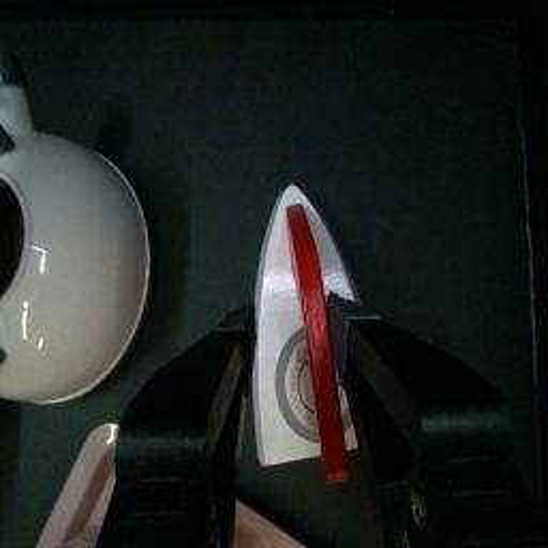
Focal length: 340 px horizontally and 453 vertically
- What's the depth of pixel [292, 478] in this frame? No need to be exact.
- ~8 inches.
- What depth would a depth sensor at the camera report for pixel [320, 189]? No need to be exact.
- ~8 inches.
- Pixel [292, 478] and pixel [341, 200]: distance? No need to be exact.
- ~5 inches.
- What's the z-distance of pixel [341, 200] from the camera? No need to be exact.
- ~8 inches.
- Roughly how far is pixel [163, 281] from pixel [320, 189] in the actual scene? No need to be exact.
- ~4 inches.
